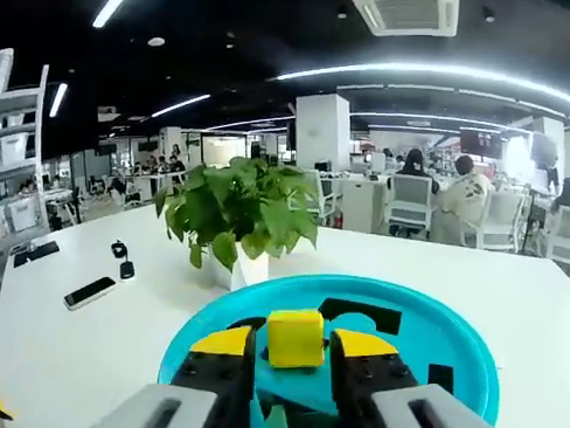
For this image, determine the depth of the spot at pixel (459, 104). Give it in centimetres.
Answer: 420.5 cm
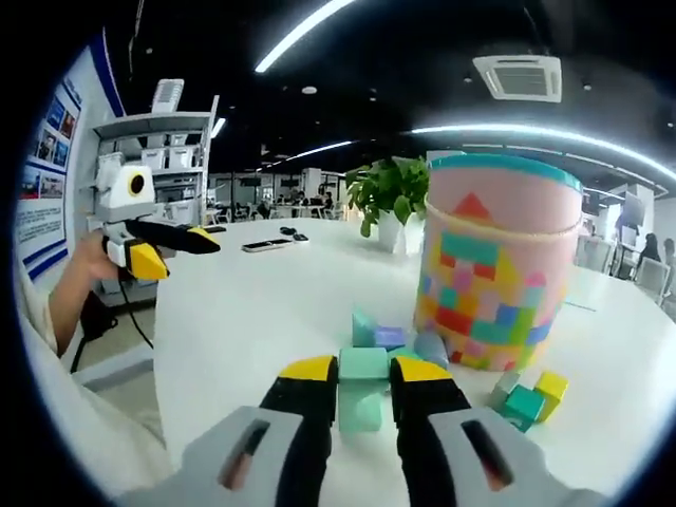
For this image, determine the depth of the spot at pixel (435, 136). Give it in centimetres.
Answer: 411.4 cm
